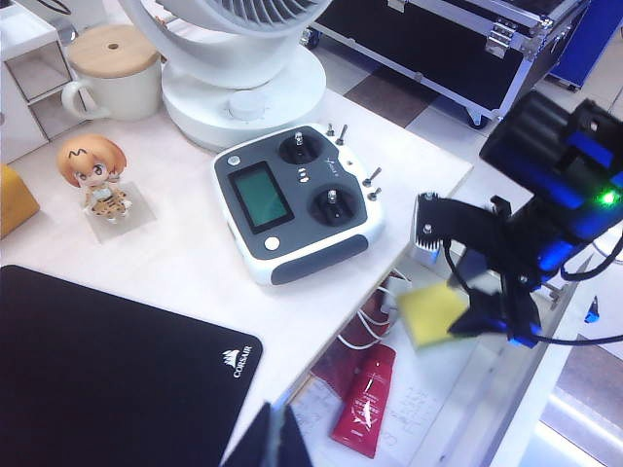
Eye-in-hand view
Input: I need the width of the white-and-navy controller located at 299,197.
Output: Around 15.2 centimetres, I'd say.
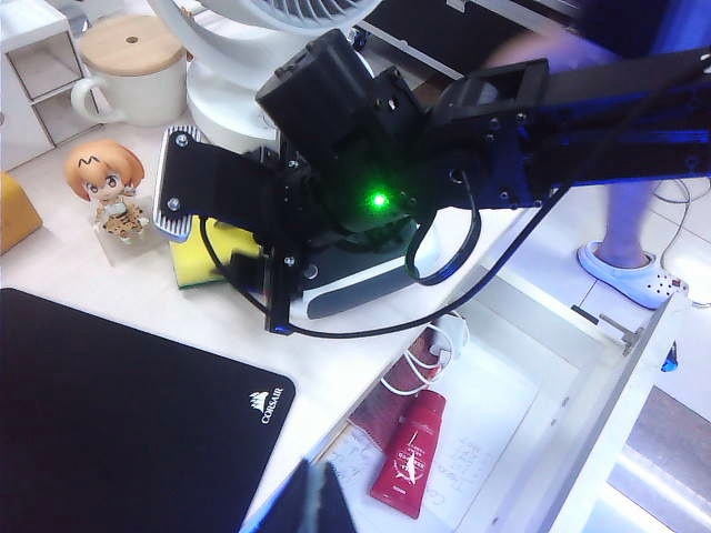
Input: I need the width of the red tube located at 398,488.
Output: Around 4.5 centimetres, I'd say.
